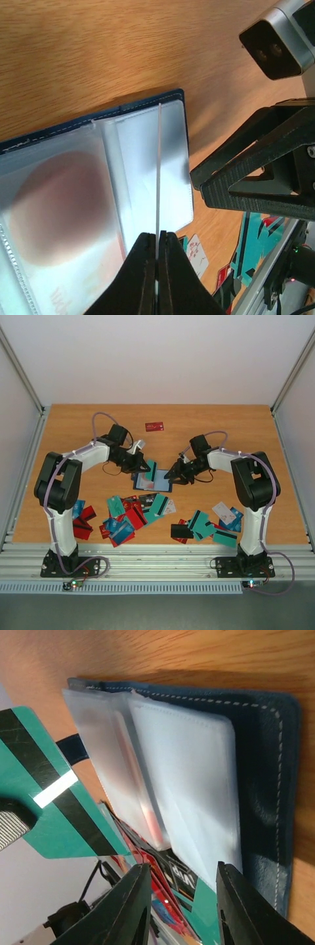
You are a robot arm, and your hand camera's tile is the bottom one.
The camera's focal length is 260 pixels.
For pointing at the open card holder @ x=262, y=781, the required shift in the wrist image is up.
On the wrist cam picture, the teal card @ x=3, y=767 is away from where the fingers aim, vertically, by 1.3 inches up.
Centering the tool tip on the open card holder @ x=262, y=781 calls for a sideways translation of 0.9 inches right.
